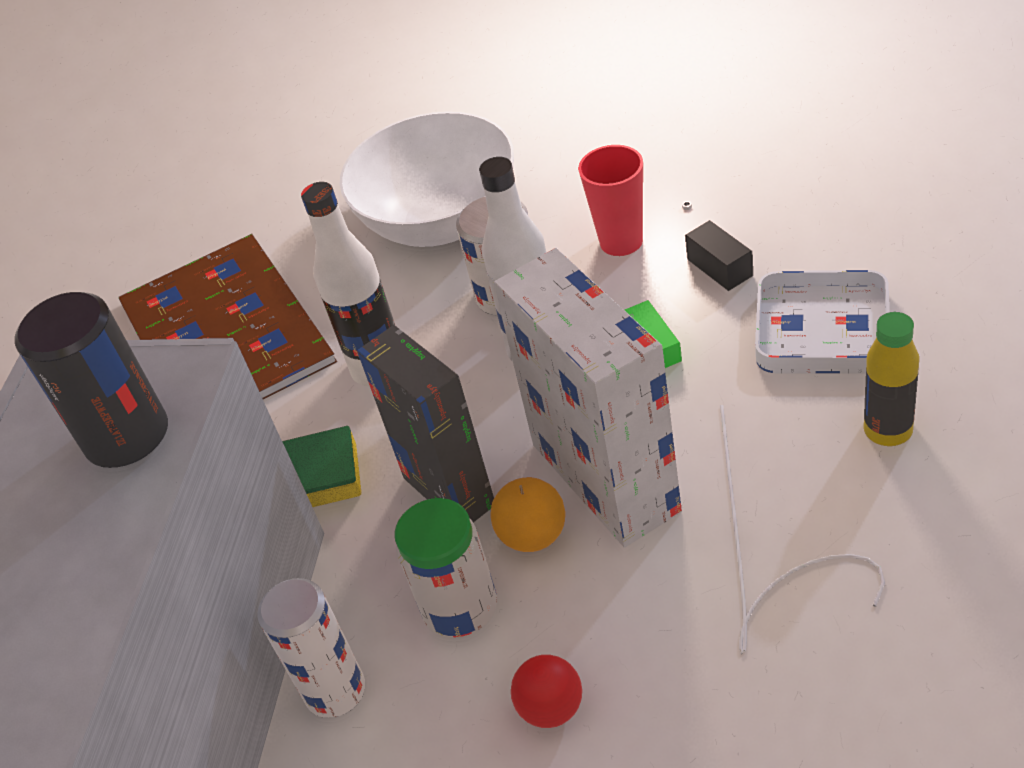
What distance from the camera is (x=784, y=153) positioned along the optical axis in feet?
4.808

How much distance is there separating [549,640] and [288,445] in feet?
1.100

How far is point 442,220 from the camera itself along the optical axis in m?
1.370

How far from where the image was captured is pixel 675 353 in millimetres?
1264

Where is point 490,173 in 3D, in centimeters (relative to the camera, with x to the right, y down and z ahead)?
(-1.9, -18.8, 115.3)

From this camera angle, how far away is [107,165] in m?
1.679

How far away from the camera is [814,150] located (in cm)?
146.0

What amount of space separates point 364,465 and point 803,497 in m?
0.416

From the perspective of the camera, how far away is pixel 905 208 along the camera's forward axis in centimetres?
137.1

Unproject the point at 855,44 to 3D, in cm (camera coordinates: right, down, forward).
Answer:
(42.0, -41.5, 158.3)

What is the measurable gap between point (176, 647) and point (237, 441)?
0.176 metres

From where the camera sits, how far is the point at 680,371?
126.7cm

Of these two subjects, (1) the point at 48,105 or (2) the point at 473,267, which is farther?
(1) the point at 48,105

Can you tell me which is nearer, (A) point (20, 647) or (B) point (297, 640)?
(A) point (20, 647)

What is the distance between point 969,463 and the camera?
1.136 meters

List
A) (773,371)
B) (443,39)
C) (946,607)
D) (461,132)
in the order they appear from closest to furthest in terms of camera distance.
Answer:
(946,607)
(773,371)
(461,132)
(443,39)

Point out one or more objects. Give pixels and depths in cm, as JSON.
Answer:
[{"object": "can", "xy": [92, 378], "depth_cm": 88.1}, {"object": "tray", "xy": [818, 320], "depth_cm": 127.8}]

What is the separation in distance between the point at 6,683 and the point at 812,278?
2.755ft
